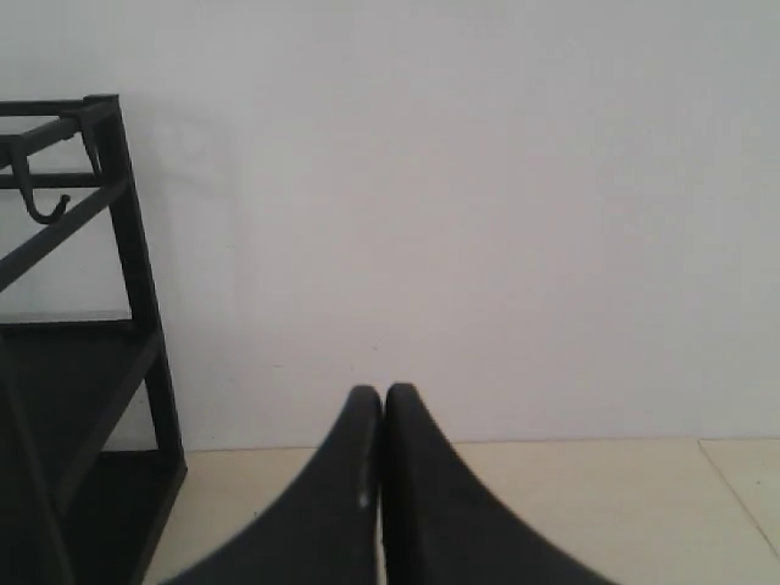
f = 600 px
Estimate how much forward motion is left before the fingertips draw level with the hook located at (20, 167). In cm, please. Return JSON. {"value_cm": 23.9}
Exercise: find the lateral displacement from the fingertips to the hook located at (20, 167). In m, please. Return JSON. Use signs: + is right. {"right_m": -0.203}
